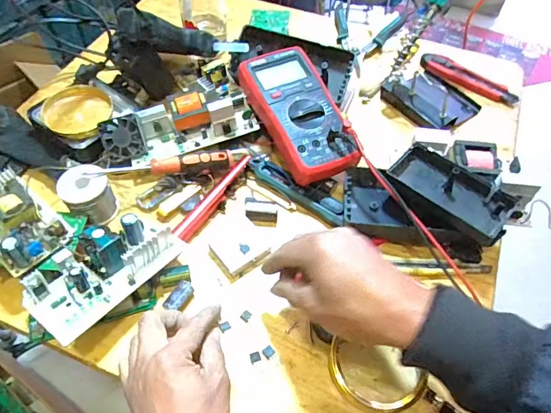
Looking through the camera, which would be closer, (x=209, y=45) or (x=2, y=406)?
(x=209, y=45)

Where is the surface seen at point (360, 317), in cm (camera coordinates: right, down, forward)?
(6.2, 8.2, 32.0)

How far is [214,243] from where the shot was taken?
48.5cm

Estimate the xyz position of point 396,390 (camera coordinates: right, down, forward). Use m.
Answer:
(0.111, 0.168, 0.399)

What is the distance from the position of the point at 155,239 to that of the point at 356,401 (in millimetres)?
246

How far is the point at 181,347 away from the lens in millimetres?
365

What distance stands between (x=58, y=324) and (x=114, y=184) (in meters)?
0.203

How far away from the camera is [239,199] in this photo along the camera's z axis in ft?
1.737

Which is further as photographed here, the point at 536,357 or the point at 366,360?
the point at 366,360

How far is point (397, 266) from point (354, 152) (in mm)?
135

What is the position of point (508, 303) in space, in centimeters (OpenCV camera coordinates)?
(55.5, 23.1, 103.7)

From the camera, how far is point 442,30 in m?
1.637

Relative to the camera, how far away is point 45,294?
16.25 inches

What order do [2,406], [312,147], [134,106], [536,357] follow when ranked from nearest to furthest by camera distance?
1. [536,357]
2. [312,147]
3. [134,106]
4. [2,406]

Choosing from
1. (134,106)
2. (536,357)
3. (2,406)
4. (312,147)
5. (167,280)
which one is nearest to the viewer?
(536,357)

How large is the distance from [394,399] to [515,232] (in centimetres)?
87.4

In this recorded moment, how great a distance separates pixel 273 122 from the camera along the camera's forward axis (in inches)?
20.34

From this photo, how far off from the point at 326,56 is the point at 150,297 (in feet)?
1.283

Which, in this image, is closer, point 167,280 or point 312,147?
point 167,280

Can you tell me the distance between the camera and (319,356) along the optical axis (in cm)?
42.4

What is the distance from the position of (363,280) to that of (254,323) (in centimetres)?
15.4

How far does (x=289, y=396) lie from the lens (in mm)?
403

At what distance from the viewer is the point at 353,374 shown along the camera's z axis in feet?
1.354
